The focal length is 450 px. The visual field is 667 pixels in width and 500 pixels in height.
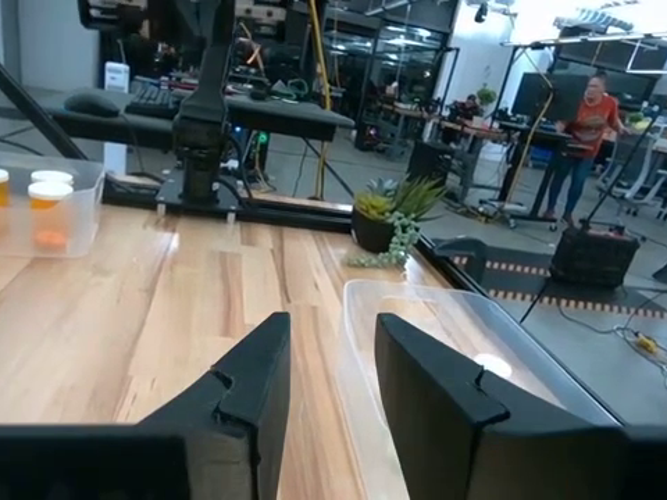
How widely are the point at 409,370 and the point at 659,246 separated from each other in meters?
4.92

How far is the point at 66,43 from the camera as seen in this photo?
438.8 centimetres

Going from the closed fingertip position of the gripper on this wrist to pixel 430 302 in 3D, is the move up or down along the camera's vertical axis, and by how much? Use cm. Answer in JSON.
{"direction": "down", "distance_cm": 2.9}

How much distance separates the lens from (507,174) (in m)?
4.13

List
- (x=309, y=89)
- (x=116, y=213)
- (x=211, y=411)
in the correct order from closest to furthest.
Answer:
(x=211, y=411) → (x=116, y=213) → (x=309, y=89)

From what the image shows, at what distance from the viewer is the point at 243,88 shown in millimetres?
1231

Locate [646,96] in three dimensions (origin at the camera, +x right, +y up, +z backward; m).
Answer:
(3.131, 1.541, -4.747)

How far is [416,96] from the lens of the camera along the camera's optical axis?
4.98 meters

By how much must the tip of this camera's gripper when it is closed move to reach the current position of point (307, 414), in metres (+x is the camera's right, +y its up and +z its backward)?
(-0.021, -0.103, -0.221)

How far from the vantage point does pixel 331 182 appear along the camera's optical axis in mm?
3881

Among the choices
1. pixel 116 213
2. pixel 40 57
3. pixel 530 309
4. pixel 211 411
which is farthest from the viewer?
pixel 40 57

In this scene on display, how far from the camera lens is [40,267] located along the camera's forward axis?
428 millimetres

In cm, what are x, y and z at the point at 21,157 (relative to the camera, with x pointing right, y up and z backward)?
(-38.6, 11.4, -52.1)

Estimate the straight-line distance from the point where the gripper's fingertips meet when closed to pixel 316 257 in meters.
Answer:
0.51

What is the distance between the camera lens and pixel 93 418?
276 millimetres

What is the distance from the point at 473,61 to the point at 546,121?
1432mm

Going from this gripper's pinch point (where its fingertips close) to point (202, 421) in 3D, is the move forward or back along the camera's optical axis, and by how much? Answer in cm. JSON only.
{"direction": "back", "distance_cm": 5.3}

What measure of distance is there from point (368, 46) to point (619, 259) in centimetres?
310.5

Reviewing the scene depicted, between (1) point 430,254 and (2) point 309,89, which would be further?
(2) point 309,89

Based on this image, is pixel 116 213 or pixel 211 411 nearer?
pixel 211 411

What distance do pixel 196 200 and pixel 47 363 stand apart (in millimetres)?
396

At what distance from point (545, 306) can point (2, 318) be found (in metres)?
2.93

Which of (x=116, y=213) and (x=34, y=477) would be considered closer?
(x=34, y=477)

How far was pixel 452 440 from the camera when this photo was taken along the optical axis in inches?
2.74

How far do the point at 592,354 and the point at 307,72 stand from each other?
2004 millimetres

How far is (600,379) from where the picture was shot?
2153 millimetres

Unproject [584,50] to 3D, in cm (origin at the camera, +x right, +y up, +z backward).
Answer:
(252.9, 202.1, -474.2)
